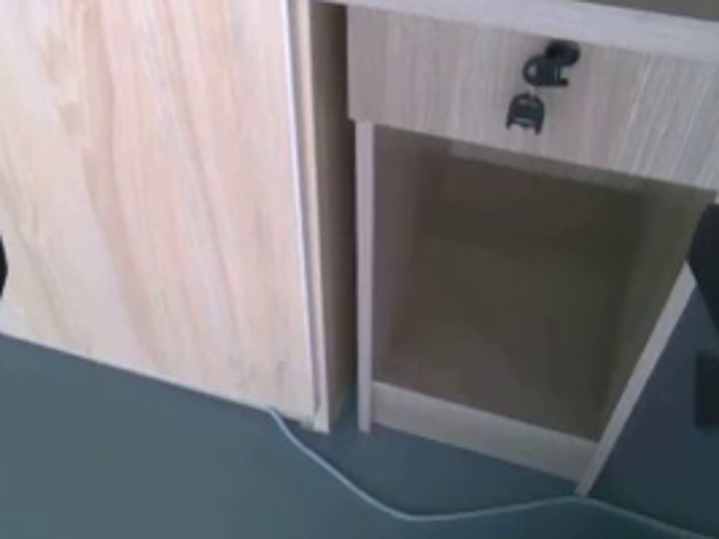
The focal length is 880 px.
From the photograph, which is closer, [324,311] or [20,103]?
[20,103]

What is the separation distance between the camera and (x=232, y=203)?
767mm

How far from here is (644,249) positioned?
0.98m

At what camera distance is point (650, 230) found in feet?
3.16

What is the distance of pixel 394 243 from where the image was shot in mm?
928

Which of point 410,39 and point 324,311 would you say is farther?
point 324,311

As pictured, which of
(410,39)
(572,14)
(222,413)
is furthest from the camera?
(222,413)

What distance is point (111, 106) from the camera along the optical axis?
0.71 m

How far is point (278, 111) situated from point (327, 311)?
0.908 feet

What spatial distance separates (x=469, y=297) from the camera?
1107mm

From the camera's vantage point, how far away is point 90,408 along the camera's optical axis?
1.14 m

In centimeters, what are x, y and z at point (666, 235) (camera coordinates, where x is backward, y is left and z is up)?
(-85.7, -28.3, 3.0)

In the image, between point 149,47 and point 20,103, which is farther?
point 20,103

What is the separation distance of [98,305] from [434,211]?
0.46 meters

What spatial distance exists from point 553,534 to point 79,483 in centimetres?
57.3

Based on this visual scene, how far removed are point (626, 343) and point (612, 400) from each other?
0.198 ft

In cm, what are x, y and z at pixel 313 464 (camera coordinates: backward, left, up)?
(-110.1, 5.7, -24.4)

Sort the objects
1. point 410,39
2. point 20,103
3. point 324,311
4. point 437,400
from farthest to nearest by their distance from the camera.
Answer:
1. point 437,400
2. point 324,311
3. point 20,103
4. point 410,39

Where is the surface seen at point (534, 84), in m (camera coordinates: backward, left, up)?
(-0.586, -0.112, 0.118)

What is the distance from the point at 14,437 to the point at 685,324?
0.88 metres

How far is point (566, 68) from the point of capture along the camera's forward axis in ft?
1.95

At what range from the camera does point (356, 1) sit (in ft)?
1.90

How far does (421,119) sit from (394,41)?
0.07m
